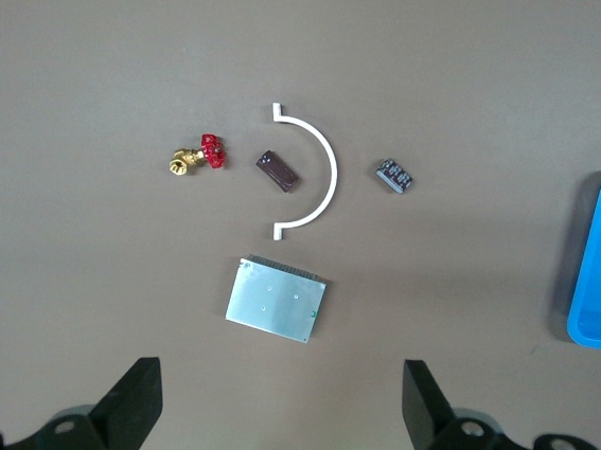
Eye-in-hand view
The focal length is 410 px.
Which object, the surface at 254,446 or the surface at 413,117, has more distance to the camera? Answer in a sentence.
Comparing the surface at 413,117 and the surface at 254,446, the more distant object is the surface at 254,446.
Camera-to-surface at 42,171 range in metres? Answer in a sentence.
Measured from the camera, the surface at 42,171 is 0.642 metres away.
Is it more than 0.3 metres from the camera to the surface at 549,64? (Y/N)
Y
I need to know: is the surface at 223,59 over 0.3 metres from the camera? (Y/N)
Y
